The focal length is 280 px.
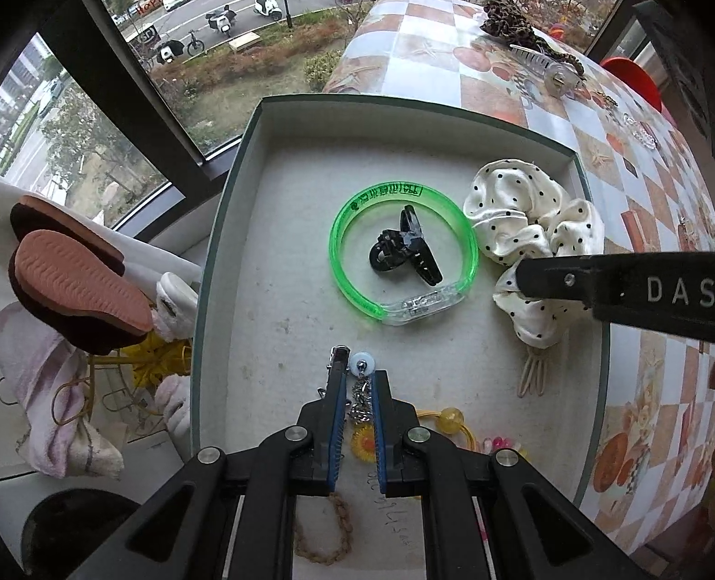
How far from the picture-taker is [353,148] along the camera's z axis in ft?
0.535

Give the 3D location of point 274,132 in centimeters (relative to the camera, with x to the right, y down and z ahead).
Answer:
(-5.2, -10.0, 15.4)

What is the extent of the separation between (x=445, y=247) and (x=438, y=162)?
0.194ft

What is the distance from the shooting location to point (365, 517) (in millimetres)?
119

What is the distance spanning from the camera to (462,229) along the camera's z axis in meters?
0.142

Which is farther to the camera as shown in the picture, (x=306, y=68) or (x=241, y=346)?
(x=306, y=68)

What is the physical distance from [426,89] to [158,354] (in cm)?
74.9

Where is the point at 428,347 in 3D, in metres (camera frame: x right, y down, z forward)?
(0.036, 0.029, 0.139)

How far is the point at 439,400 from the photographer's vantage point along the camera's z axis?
0.438ft

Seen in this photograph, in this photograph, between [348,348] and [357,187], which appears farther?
[357,187]

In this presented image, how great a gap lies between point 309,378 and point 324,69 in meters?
1.774

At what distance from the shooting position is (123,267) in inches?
14.12

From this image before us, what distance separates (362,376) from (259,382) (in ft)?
0.178

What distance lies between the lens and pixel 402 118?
148mm

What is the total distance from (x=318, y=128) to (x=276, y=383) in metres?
0.152

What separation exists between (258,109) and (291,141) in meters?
0.033

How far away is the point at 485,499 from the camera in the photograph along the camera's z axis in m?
0.058

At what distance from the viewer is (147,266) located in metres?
0.488

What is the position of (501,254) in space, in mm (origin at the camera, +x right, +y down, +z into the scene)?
(74, -19, 132)

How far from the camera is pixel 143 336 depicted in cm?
31.0
